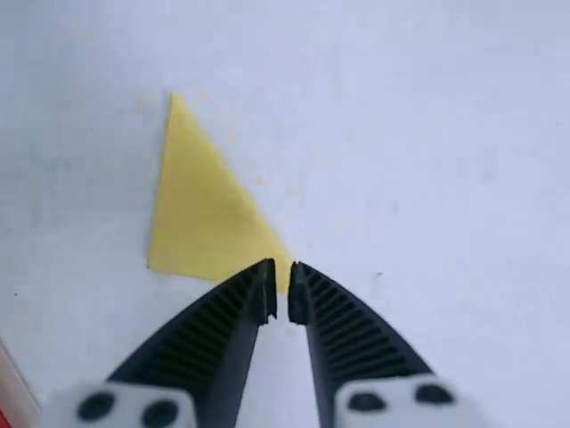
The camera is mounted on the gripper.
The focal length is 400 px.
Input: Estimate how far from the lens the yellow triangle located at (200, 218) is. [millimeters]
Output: 187 mm
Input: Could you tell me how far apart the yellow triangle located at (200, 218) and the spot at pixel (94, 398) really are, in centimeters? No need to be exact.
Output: 12 cm
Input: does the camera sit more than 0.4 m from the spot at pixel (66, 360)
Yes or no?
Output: no
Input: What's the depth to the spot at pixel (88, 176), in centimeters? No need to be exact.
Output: 18 cm
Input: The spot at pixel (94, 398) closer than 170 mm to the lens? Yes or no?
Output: yes
